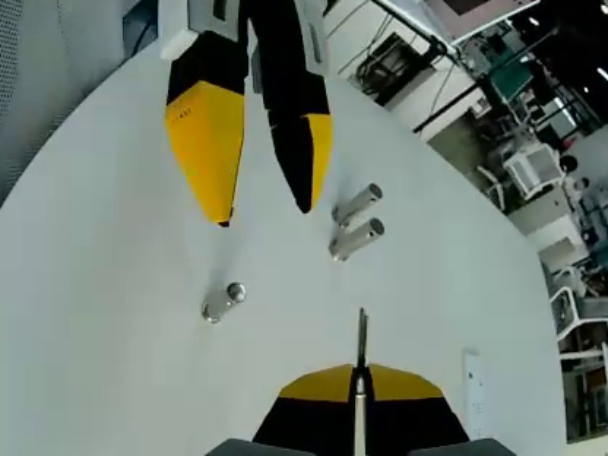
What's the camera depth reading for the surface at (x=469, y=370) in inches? About 14.6 in
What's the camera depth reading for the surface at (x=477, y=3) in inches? About 19.8 in
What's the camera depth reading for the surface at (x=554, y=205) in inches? About 99.5 in
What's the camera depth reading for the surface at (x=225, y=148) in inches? About 3.9 in
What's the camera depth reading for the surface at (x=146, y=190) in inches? About 9.8 in
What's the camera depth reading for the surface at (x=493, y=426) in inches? About 13.6 in
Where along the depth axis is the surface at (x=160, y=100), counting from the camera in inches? About 11.6 in
